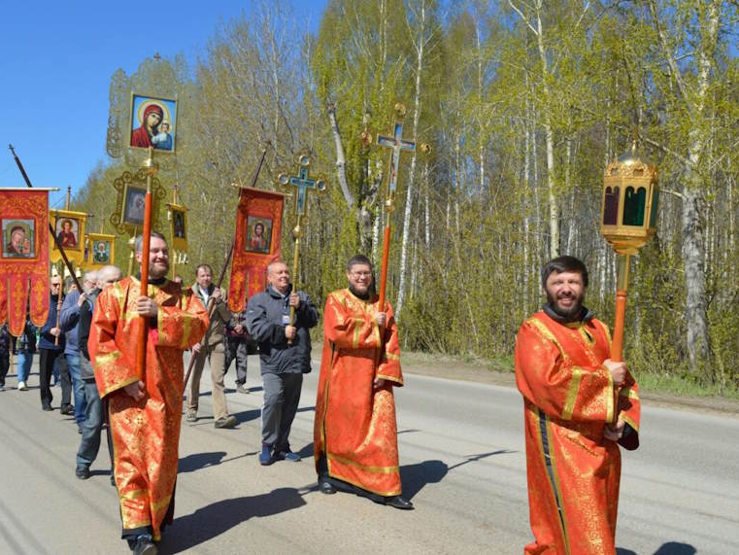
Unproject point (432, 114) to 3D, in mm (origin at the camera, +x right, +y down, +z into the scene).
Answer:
(2451, -6349, 30410)

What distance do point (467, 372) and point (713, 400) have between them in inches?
222

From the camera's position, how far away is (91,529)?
5.33 meters

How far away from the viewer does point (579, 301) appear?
12.2 feet

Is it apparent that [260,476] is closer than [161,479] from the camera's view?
No

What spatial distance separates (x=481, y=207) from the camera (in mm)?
20838

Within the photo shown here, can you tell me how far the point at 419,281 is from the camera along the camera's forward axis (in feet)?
78.4

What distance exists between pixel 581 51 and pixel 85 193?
58.8m

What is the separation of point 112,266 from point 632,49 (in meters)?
11.3

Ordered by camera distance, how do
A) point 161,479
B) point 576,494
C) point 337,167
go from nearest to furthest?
point 576,494 → point 161,479 → point 337,167

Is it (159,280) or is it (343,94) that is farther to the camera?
(343,94)

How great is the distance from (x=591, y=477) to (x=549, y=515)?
30cm

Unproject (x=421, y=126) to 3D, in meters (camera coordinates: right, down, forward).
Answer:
(2.03, -5.83, 30.26)

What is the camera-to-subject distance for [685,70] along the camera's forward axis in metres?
15.3

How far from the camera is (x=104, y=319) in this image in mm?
4819

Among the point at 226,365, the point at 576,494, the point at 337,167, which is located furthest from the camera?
the point at 337,167

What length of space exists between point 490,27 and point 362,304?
24237mm

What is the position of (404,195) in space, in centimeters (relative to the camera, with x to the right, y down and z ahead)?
(148, -346, 3315)

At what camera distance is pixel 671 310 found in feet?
51.1

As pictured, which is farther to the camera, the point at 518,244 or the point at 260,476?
the point at 518,244

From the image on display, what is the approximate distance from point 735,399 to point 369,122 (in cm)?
1244

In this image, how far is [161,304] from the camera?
195 inches

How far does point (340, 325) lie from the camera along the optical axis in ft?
20.0
